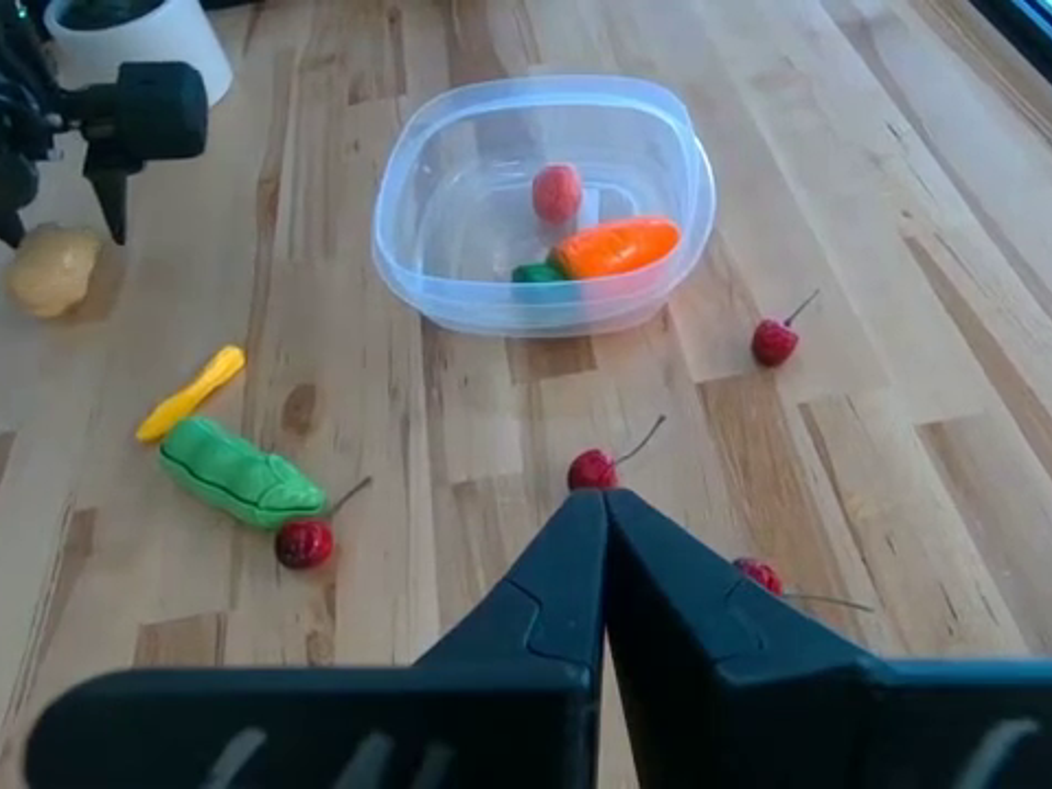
As seen in the frame, should the orange toy carrot @ column 623, row 244 be carried up or down to reach the red cherry @ column 305, row 535? Answer in JSON.
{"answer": "down"}
To bring the orange toy carrot @ column 623, row 244 to the red cherry @ column 305, row 535, should the robot move it toward the left or the right side of the image? Answer in JSON.
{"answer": "left"}
As seen in the frame, should the orange toy carrot @ column 623, row 244 be carried up or down to reach the green pepper @ column 233, row 474? Answer in JSON.
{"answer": "down"}
in this photo, which way does the green pepper @ column 233, row 474 have to slide to end up at the orange toy carrot @ column 623, row 244: right or left? Answer in JSON.
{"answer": "right"}
In the robot's view, is the green pepper @ column 233, row 474 narrower than 5 cm? Answer in JSON.
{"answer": true}
